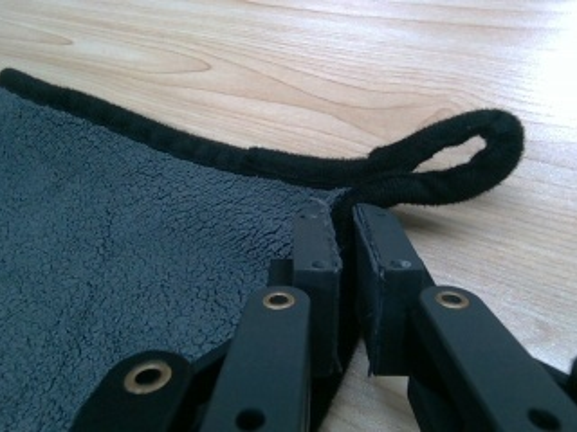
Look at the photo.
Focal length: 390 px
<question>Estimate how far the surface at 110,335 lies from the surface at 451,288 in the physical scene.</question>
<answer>Approx. 8.1 cm.</answer>
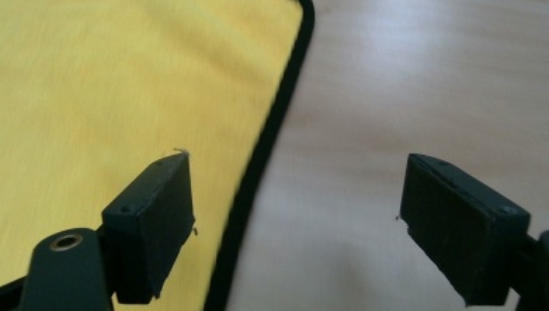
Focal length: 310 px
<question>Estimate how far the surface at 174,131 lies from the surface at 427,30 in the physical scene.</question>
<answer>Approx. 18.1 cm.</answer>
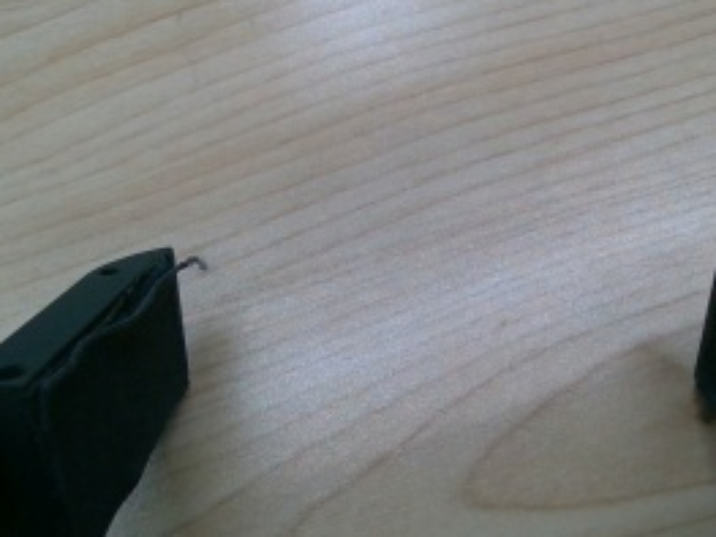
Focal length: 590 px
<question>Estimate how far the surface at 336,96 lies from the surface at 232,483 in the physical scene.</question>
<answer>Approx. 7.9 cm.</answer>
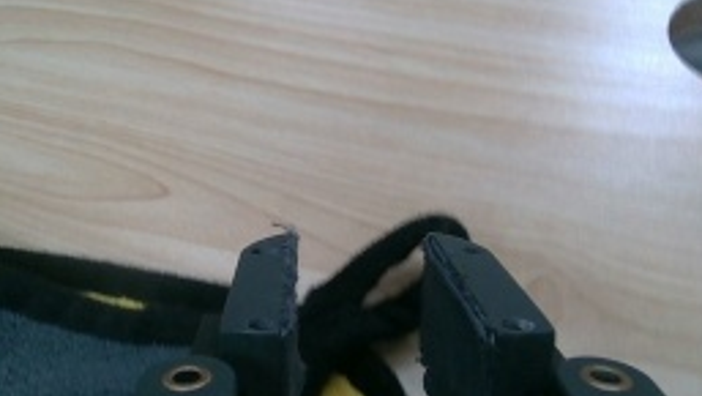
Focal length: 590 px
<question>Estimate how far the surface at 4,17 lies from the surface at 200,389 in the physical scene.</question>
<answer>Approx. 23.1 cm.</answer>
